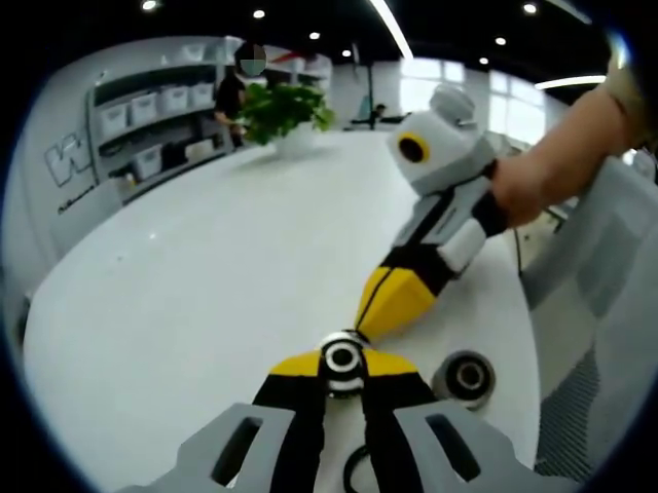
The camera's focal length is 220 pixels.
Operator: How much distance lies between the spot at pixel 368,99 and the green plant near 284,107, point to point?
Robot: 57.5 inches
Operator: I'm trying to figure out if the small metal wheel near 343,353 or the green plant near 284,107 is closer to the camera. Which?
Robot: The small metal wheel
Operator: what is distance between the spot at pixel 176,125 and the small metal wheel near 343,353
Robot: 109.8 inches
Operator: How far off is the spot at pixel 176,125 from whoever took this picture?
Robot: 64.6 inches
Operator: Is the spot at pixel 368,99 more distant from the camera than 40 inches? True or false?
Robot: True
